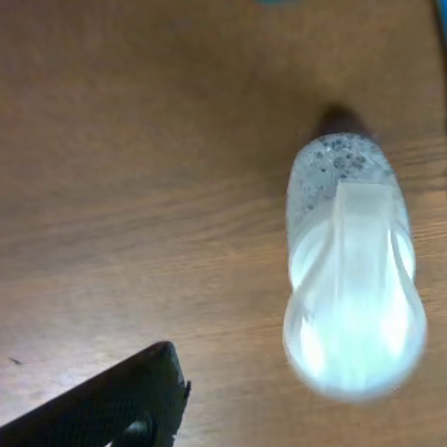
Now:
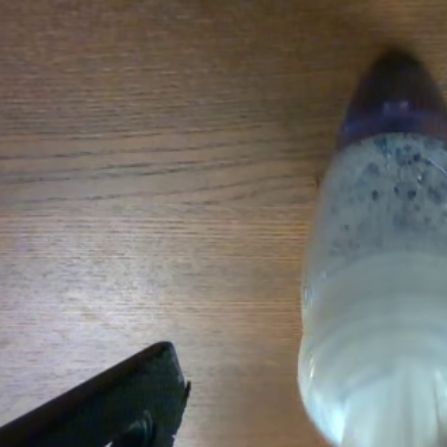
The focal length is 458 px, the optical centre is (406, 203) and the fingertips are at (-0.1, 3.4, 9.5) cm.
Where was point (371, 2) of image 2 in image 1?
[314, 78]
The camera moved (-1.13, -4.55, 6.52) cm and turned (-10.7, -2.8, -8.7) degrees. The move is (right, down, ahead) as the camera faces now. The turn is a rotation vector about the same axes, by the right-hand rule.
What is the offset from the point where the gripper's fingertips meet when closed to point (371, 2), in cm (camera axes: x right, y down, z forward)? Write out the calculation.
Match in image 1: (314, 78)
Lens distortion: small
Corrected for the turn = (314, 78) rotated by (10.7, 2.8, 8.7) degrees = (359, -30)
Shift in y = -30 − 2 = -32 px
Pixels from centre = -30 − 203 = -233 px
Depth = (focal length × move down − pixels from centre × move ahead) ÷ shift = (458 × (-4.55) − (-233) × 6.52) ÷ (-32) = (-2083.9 − (-1519.16)) ÷ (-32) = -564.74 ÷ (-32) = 17.6 cm
Right of the camera = (x − centre x) × depth ÷ focal length = (371 − 406) × 17.6 ÷ 458 = -1.3 cm
Down from the camera = (y − centre y) × depth ÷ focal length = (2 − 203) × 17.6 ÷ 458 = -7.7 cm
Offset = (right, down, depth) − fingertips = (-1.3, -7.7, 17.6) − (-0.1, 3.4, 9.5) = (-1.2, -11.1, 8.1) cm
Would the fingertips close on that exact spot? no
